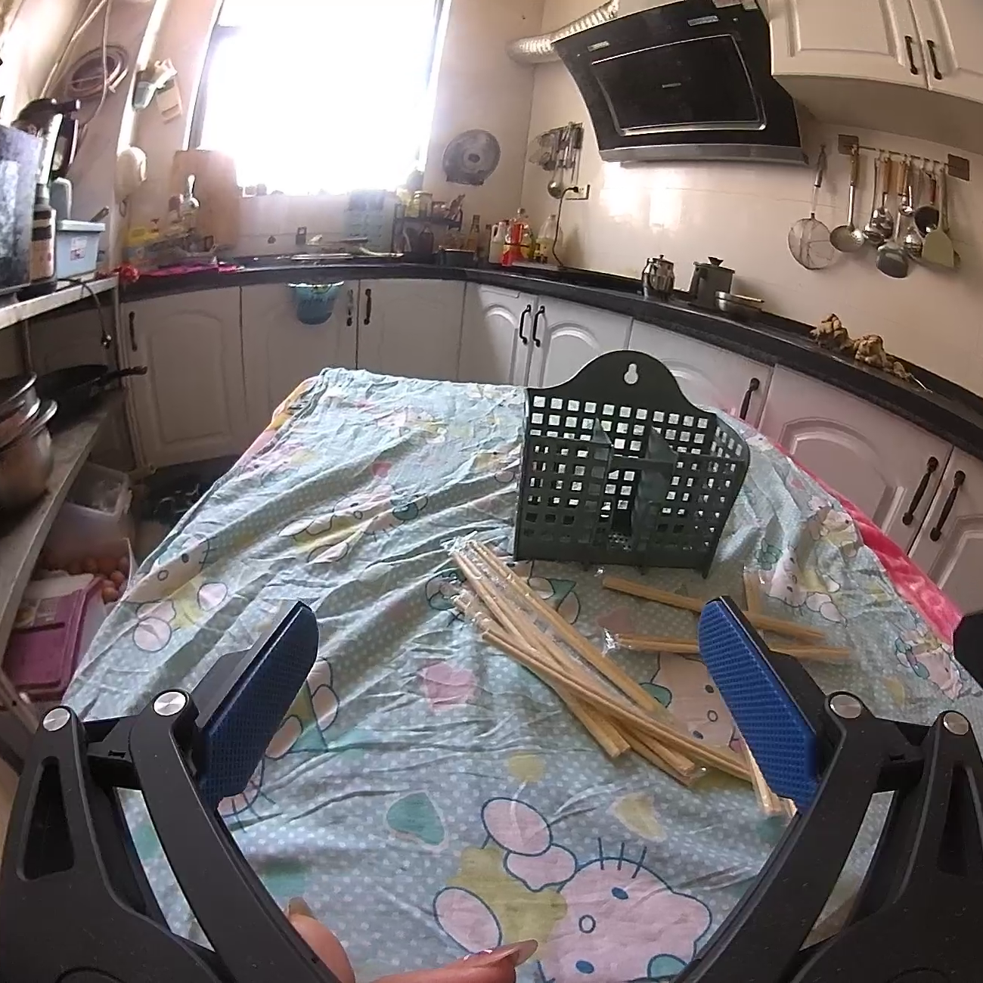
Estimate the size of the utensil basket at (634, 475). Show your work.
Actual size ≈ 17.4 cm
Edge pixels: (625, 564), (644, 354)
Size in pixels = √((644 - 625)² + (564 - 354)²) = 211 px
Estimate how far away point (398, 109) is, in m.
1.635
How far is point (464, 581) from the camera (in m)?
0.336
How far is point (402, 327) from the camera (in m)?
1.587
